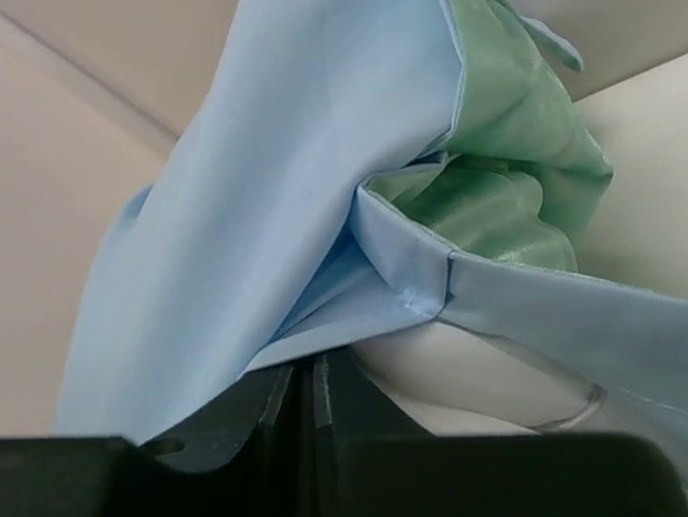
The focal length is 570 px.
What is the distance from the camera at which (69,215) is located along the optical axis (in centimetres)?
75.9

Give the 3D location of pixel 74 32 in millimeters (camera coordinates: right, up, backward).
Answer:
(-327, 273, -678)

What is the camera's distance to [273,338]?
0.128 m

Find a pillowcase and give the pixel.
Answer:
(300, 153)

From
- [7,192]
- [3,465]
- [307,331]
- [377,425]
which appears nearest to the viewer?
[3,465]

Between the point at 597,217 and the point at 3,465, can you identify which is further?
the point at 597,217

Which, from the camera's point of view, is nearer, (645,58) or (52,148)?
(645,58)

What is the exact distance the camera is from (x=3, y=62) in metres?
0.739

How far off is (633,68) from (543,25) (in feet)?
0.255

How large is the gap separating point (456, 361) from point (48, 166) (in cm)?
77.2

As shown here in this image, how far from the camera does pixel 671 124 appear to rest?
37.2 cm

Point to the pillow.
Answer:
[488, 368]

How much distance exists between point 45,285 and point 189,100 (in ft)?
0.999

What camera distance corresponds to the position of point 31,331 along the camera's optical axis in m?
0.713

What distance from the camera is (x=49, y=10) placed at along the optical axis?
0.655 meters

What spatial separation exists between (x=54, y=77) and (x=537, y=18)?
64.7 cm

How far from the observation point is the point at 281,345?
11.8 cm

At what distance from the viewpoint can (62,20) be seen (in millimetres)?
666

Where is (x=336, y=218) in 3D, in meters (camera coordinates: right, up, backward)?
(-0.002, 0.009, -0.134)
